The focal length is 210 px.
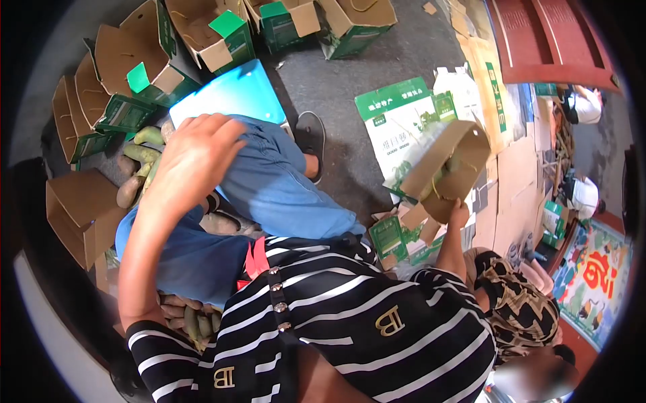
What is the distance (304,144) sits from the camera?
61.8 cm

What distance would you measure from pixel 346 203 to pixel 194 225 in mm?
535

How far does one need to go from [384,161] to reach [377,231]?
289 mm

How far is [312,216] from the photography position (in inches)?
14.54

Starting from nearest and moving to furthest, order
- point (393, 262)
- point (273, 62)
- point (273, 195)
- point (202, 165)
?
point (202, 165) → point (273, 195) → point (273, 62) → point (393, 262)

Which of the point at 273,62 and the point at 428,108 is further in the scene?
the point at 428,108

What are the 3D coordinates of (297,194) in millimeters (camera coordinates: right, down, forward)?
(-42, -5, 352)

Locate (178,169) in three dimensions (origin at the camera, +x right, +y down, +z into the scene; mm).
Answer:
(-134, -26, 159)

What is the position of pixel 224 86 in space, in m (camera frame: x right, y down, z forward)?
(-0.290, -0.331, 0.504)

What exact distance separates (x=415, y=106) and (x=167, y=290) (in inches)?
37.90

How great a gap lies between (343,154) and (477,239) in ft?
3.421

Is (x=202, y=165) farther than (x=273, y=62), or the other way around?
(x=273, y=62)

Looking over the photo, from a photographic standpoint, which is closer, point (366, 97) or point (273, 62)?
point (273, 62)

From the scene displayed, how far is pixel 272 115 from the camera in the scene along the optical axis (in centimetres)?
54.2

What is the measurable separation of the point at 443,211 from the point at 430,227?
125mm

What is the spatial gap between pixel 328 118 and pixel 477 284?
0.730 metres

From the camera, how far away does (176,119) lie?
49.6 cm

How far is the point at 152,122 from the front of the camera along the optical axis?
1.748ft

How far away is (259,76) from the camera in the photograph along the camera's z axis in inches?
20.07

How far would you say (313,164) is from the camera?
605 mm

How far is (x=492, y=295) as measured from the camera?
14.22 inches

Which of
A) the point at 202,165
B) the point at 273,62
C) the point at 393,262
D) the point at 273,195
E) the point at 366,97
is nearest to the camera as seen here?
the point at 202,165

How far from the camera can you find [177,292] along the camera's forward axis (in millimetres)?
284
